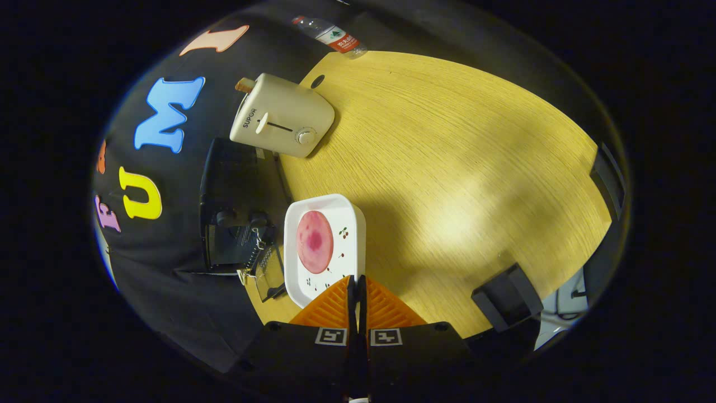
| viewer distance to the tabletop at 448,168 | 7in |
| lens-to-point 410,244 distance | 7in |
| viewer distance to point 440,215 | 7in |
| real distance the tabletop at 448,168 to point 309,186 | 10in |
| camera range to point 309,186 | 13in |
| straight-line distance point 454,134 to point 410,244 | 6in |
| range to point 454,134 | 7in |
